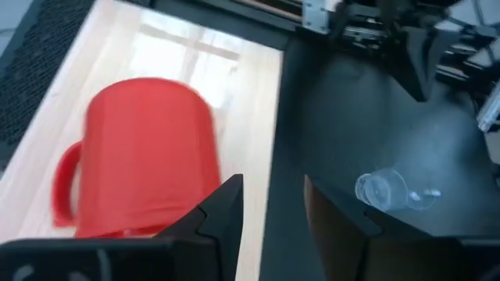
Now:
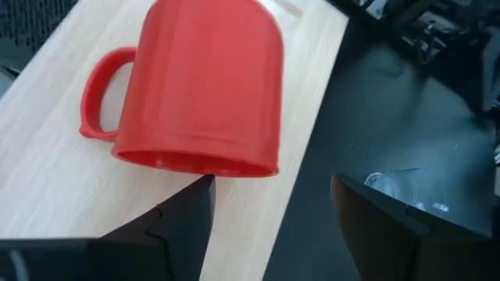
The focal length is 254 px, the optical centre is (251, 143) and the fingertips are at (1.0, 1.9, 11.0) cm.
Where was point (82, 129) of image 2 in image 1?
[55, 223]
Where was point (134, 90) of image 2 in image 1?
[83, 183]
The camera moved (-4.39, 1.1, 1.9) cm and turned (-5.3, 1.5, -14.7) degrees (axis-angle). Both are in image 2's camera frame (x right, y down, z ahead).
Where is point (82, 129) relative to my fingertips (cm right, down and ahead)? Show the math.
In image 1: (55, 223)
Lens distortion: small
Corrected for the turn = (55, 223) rotated by (5.3, -1.5, 14.7) degrees = (36, 147)
Parallax in x = 36 − 82 = -46 px
Pixels from centre = 36 − 251 = -215 px
Depth = (focal length × move right − pixels from centre × move ahead) ÷ parallax = (254 × (-4.39) − (-215) × 1.9) ÷ (-46) = (-1115.06 − (-408.5)) ÷ (-46) = -706.56 ÷ (-46) = 15.4 cm
Right of the camera ≈ -10.4 cm
Down from the camera ≈ -0.8 cm
Offset = (right, down, depth) − fingertips = (-10.4, -0.8, 15.4) − (1.0, 1.9, 11.0) = (-11.4, -2.7, 4.4) cm
Would the fingertips close on that exact spot? no
